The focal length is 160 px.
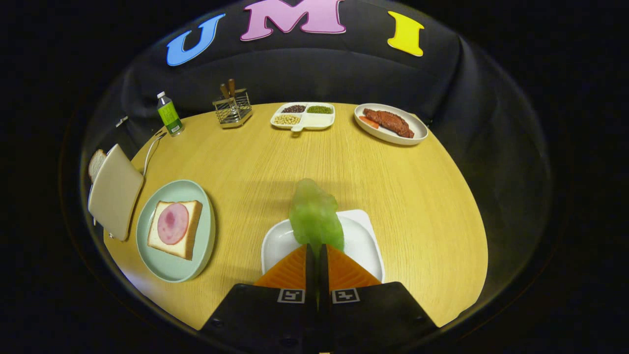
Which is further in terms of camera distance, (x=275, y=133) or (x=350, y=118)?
(x=350, y=118)

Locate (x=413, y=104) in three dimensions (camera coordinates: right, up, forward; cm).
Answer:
(40.5, 39.2, 52.9)

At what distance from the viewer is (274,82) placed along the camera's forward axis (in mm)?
465

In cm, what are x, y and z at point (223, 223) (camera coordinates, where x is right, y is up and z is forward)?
(-14.5, -6.9, 20.7)

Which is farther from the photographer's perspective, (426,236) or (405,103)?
(405,103)

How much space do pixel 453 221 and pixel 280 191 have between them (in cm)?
31.4

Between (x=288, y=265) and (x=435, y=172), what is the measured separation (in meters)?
0.351

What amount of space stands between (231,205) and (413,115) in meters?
0.633

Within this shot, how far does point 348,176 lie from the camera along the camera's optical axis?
0.917ft

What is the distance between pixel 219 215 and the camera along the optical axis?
216 mm

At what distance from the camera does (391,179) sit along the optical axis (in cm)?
27.6

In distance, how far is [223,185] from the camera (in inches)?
10.23

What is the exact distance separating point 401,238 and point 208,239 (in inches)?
10.38

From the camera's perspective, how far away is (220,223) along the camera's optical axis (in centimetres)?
20.7

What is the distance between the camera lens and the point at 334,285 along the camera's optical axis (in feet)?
0.256

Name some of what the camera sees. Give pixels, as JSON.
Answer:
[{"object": "bottle", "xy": [169, 114]}]

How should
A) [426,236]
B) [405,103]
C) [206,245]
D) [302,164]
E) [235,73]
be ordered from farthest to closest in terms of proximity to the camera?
1. [405,103]
2. [235,73]
3. [302,164]
4. [426,236]
5. [206,245]

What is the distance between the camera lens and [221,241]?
187mm
